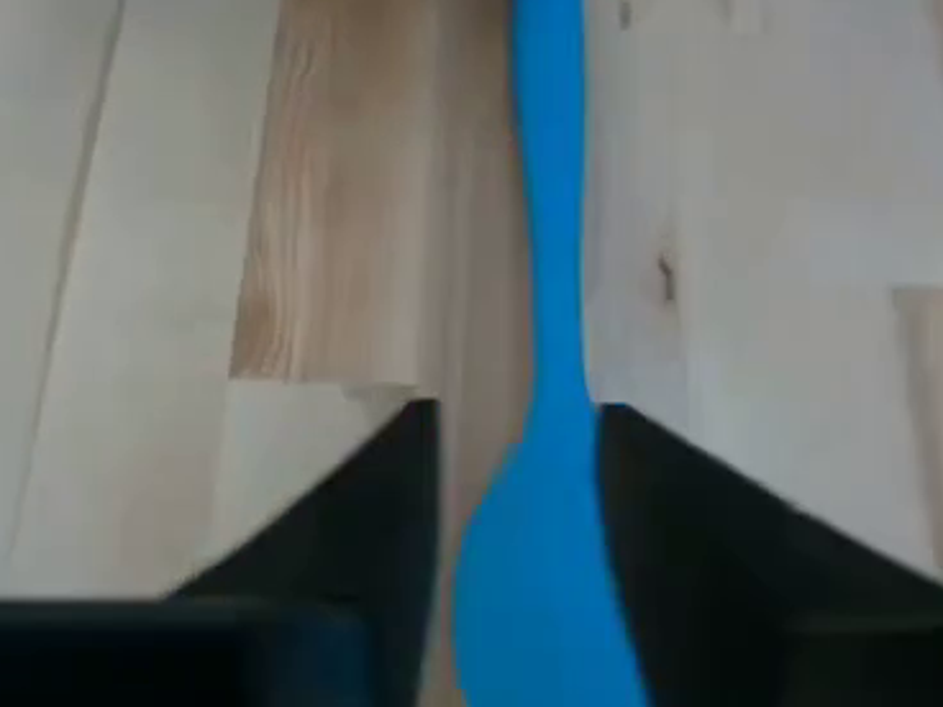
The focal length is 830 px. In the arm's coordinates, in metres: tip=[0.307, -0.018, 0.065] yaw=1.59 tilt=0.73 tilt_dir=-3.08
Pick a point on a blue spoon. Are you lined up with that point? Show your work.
Blue spoon: at (518, 598)
Going straight down, the gripper lands at: (502, 505)
Error right in the picture: about 0.004 m
Error up in the picture: about -0.019 m
Picture right, in the arm's axes = (cos(yaw), sin(yaw)) = (cos(1.59), sin(1.59)) = (-0.019, 1.000)
Picture up, in the arm's axes = (-sin(yaw), cos(yaw)) = (-1.000, -0.019)
Move = error right * picture right + error up * picture up = 0.004 * (-0.019, 1.000) + (-0.019) * (-1.000, -0.019) = (0.019, 0.004) m
New position = tip + move = (0.307, -0.018) + (0.019, 0.004) = (0.326, -0.014) m
Distance to move = sqrt(0.019^2 + 0.004^2) = 0.019 m
Lined up (within 0.02 m)? 0.019 < 0.02, so yes
